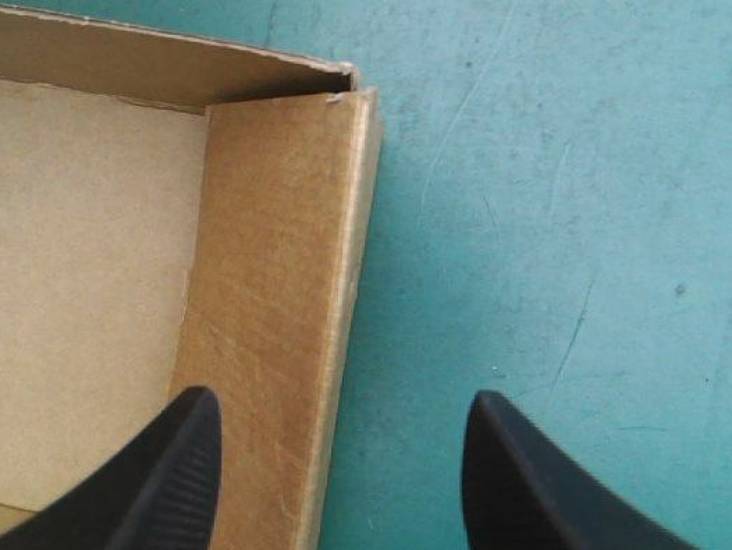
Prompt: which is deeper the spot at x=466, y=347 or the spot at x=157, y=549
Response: the spot at x=466, y=347

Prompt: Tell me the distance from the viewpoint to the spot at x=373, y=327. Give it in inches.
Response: around 10.8 inches

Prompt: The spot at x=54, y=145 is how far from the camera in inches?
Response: around 10.7 inches

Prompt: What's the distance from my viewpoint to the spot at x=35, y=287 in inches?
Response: around 10.9 inches

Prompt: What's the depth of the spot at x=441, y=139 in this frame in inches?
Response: around 10.5 inches

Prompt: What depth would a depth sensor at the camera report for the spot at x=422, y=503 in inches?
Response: around 11.0 inches

